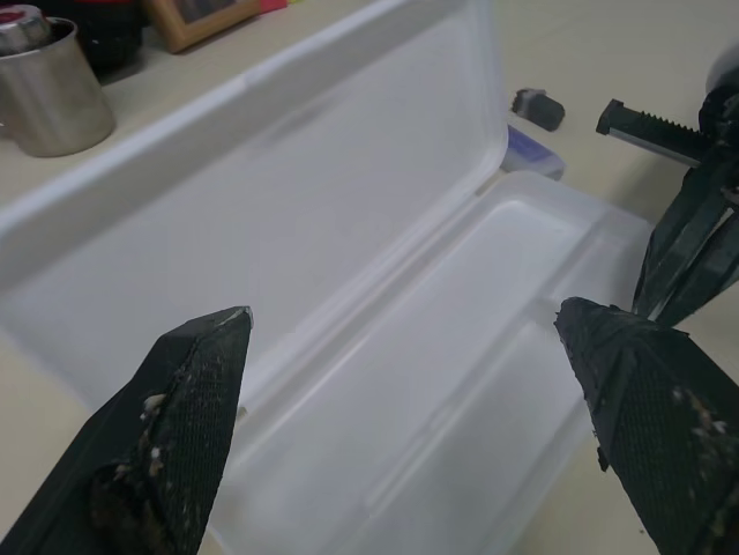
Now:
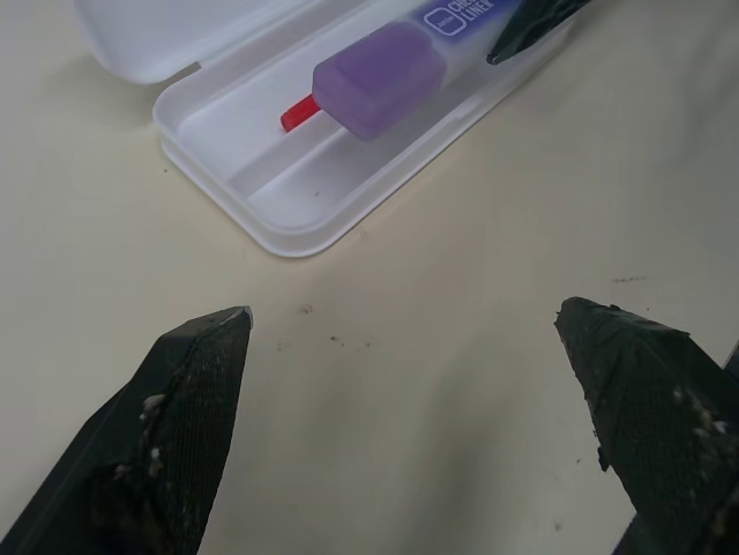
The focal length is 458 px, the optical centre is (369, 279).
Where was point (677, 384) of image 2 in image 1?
on the gripper
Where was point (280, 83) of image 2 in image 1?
[387, 456]
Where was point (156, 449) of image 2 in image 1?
on the gripper
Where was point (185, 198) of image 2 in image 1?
out of view
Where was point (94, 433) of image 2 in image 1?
on the gripper
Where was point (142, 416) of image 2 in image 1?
on the gripper
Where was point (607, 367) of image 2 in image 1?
on the gripper
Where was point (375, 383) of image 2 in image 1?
out of view
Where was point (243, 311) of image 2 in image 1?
on the gripper
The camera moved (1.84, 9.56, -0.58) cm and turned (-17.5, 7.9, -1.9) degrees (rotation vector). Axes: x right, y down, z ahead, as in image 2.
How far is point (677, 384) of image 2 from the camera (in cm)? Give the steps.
Match in image 1: it moves with the camera, so can't triangulate
Depth ≈ 6.6 cm
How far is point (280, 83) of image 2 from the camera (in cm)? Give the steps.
Match in image 1: (387, 456)
Lens distortion: small
Corrected for the turn = (387, 456) rotated by (17.5, -7.9, 1.9) degrees = (321, 308)
Shift in y = 308 - 83 = 225 px
Pixels from centre = 308 - 279 = 29 px
Depth = (focal length · move down - pixels from centre · move ahead) / shift = (458 · 9.56 - 29 · (-0.58)) / 225 = (4378.48 - (-16.82)) / 225 = 4395.3 / 225 = 19.5 cm
